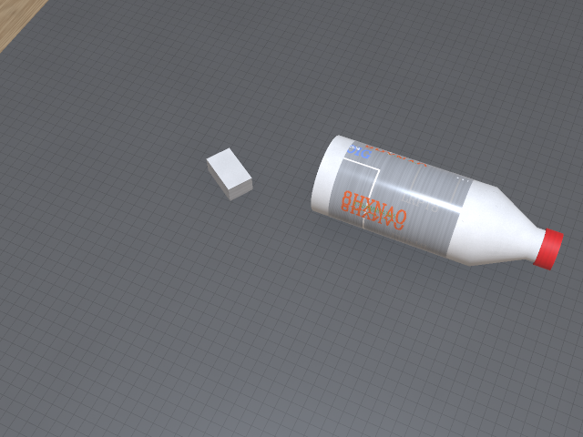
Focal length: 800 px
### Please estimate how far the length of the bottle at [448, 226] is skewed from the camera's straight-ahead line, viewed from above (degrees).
65°

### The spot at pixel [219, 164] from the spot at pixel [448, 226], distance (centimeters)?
20 cm

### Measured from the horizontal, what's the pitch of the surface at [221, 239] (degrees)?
0°

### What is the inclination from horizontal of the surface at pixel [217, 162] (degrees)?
1°

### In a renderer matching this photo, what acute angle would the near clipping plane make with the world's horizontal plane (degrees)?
33°

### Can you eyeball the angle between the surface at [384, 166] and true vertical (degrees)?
87°

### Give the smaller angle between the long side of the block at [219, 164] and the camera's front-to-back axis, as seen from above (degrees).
31°

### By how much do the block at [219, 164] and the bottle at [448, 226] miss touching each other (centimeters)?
6 cm

